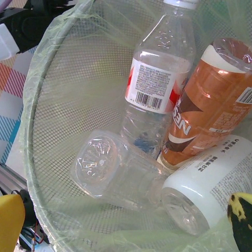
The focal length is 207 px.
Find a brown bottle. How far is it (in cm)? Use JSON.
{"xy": [216, 100], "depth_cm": 16.8}
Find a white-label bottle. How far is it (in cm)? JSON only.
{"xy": [219, 184], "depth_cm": 18.3}
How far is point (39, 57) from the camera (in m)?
0.227
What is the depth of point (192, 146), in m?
0.208
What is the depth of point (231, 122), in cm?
18.1
